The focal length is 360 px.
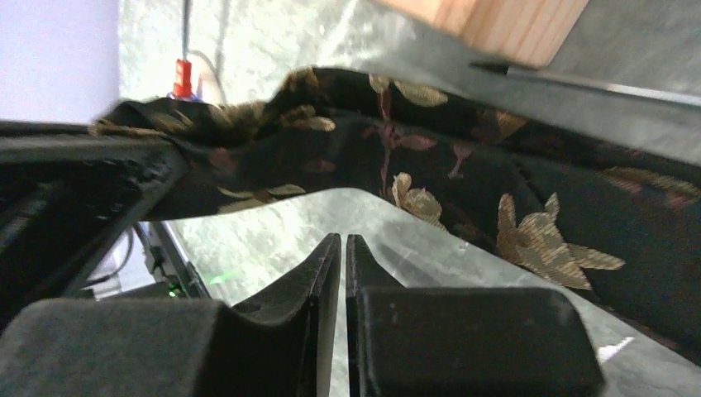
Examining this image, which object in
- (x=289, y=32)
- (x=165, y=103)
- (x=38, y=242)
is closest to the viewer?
(x=38, y=242)

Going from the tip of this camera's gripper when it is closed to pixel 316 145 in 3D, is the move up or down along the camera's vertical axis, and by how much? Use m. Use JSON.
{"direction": "up", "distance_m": 0.039}

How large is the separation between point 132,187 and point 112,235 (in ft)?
0.053

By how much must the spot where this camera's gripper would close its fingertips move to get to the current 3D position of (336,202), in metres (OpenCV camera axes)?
(-0.004, -0.016, 0.022)

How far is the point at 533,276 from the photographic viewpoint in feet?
0.358

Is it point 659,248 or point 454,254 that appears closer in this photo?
point 659,248

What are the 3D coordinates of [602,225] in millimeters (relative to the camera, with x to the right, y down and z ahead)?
(57, 7, 83)

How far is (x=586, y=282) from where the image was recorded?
8.8 cm

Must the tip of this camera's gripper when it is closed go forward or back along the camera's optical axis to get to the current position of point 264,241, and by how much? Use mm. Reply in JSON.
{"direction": "forward", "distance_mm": 78}

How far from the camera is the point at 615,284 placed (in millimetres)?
83

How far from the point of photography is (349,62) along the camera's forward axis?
0.152 metres

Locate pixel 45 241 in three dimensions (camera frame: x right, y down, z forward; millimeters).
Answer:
(-87, 13, 99)

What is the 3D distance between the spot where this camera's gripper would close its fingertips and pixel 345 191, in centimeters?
2.7

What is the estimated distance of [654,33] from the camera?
82 millimetres

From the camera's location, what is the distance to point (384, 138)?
0.129 metres

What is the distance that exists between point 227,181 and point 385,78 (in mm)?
69

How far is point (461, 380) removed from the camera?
0.095ft

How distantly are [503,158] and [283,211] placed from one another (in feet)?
0.447

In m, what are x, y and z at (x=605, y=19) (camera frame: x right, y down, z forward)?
(0.061, -0.044, 0.088)

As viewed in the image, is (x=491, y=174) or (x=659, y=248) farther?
(x=491, y=174)

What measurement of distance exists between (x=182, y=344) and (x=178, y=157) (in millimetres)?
106

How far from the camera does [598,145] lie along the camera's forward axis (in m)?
0.088

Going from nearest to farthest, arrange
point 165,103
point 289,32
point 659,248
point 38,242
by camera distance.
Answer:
1. point 659,248
2. point 38,242
3. point 165,103
4. point 289,32

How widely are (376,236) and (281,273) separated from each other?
8.8 cm

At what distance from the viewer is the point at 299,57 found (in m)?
0.175

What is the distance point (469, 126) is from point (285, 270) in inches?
5.71

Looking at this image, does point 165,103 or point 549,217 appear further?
point 165,103
